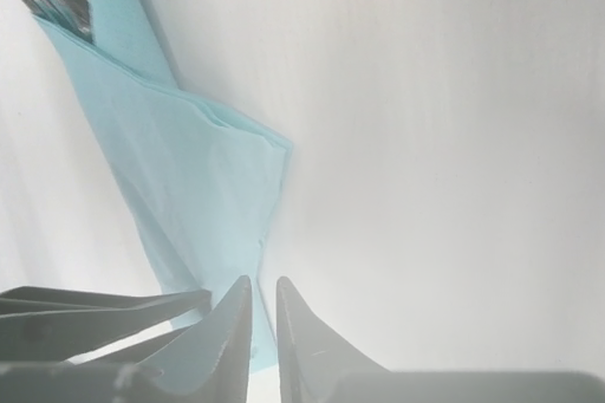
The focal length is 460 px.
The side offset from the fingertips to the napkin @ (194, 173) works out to 2.8 cm to the left.
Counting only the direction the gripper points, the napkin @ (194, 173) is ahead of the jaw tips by 5.0 cm.
